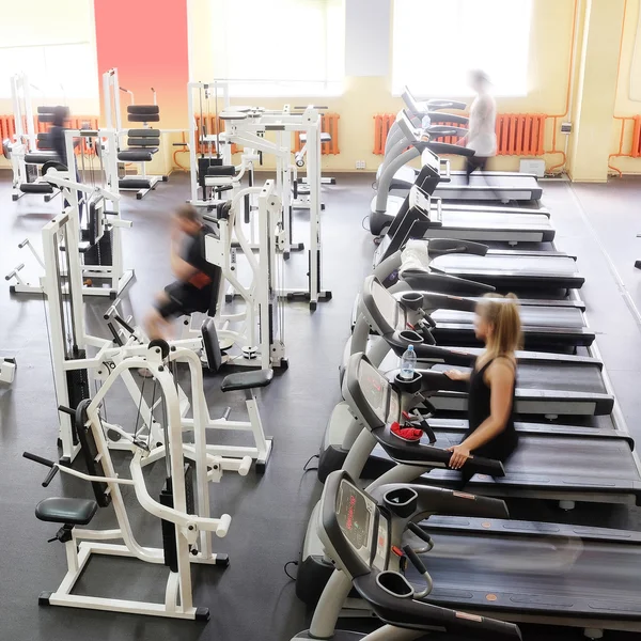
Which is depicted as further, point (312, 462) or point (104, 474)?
point (312, 462)

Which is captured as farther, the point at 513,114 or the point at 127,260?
the point at 513,114

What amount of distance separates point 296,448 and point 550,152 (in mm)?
7765

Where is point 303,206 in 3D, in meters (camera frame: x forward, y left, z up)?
(10.00, 0.19, 1.28)

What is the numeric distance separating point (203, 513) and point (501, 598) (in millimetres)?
1353

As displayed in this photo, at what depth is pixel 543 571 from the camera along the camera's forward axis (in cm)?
373

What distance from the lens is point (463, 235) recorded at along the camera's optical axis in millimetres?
7934

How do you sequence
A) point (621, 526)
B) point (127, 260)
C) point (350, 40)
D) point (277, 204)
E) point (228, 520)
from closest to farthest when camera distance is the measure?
point (228, 520)
point (621, 526)
point (277, 204)
point (127, 260)
point (350, 40)

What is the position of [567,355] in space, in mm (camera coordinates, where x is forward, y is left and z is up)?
(5797, -1611, -226)

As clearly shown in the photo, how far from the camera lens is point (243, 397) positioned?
574 centimetres

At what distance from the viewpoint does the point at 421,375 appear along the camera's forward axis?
3768 mm

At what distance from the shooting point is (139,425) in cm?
536

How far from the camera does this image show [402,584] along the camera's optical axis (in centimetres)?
271

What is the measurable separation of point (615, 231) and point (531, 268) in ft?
8.59

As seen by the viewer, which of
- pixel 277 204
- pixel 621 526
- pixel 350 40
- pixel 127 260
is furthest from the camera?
pixel 350 40

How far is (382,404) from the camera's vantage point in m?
3.53

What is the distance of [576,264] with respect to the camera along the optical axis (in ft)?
25.9

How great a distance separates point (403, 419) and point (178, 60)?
887 centimetres

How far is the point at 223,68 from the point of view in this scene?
11.7 metres

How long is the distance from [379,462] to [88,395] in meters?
1.74

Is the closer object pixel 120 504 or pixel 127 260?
pixel 120 504

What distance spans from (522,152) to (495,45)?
1.41 meters

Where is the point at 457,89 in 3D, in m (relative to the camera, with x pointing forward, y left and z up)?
(11.55, -1.78, 3.00)
